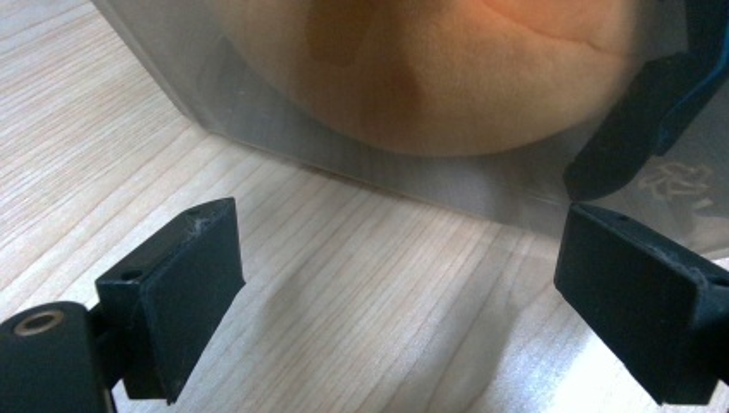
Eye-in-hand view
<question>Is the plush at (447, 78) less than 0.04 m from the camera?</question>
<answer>no</answer>
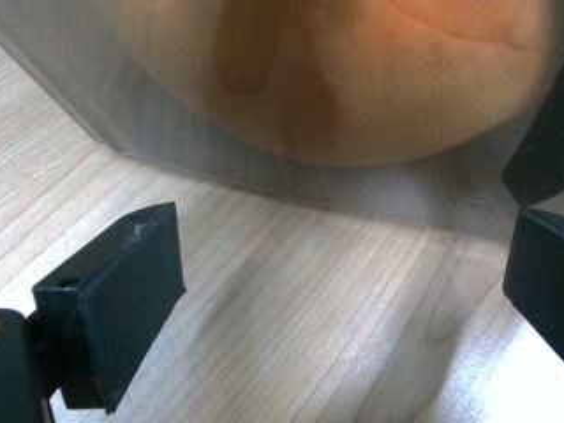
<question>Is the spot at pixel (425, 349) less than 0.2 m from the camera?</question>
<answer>yes</answer>
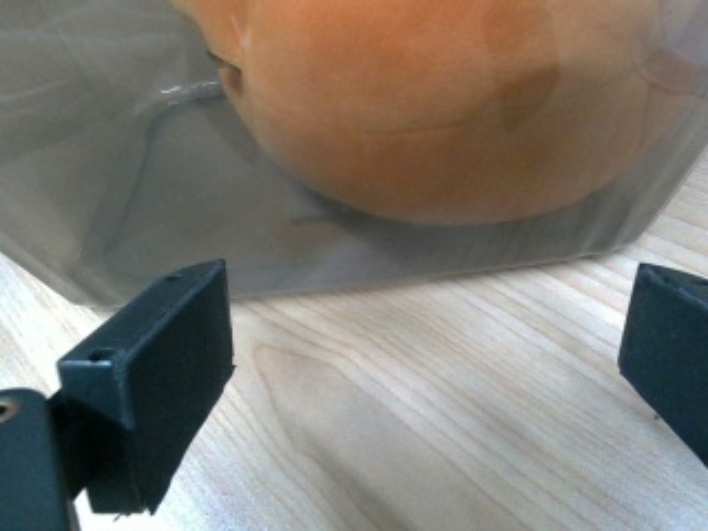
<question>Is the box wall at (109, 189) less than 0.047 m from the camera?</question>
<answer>no</answer>
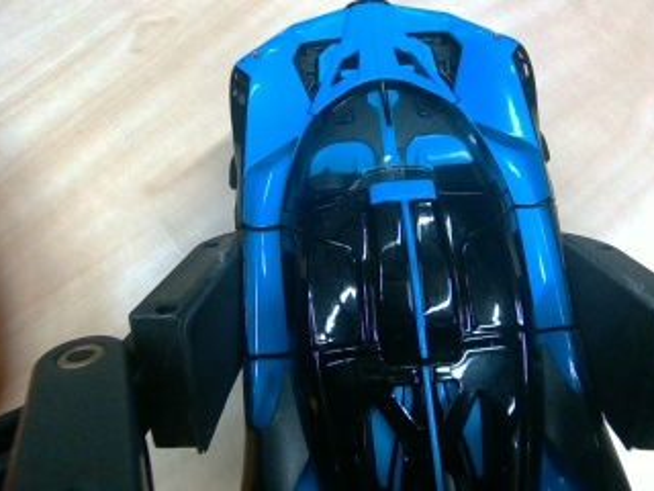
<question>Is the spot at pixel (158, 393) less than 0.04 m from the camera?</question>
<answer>no</answer>
